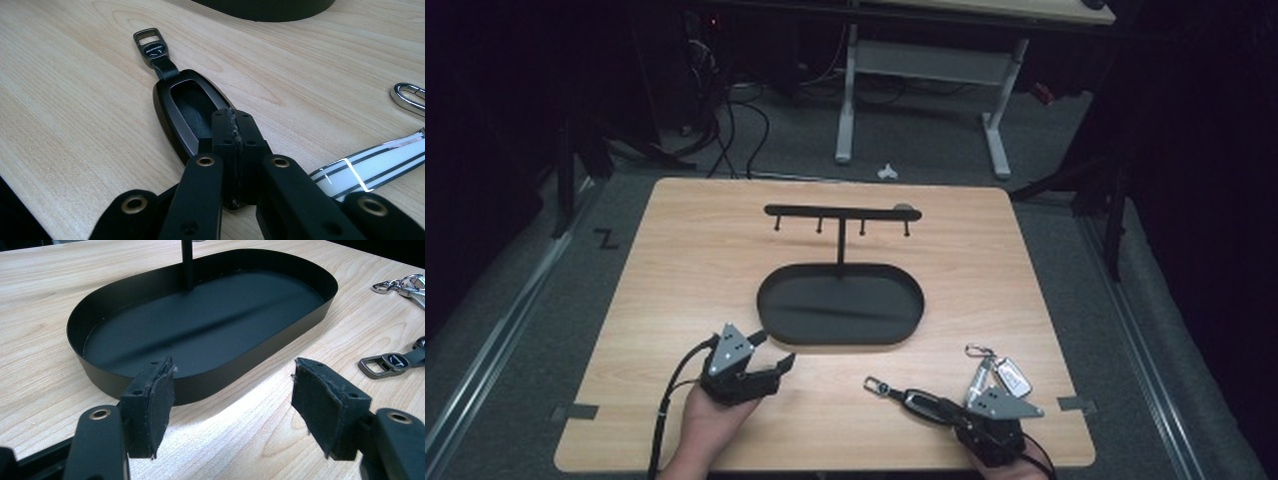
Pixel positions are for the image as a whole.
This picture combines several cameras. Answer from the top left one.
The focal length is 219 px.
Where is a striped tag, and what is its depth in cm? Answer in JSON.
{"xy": [368, 165], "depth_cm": 9.7}
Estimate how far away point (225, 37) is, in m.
0.178
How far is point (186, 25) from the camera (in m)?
0.188
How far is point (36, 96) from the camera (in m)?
0.146
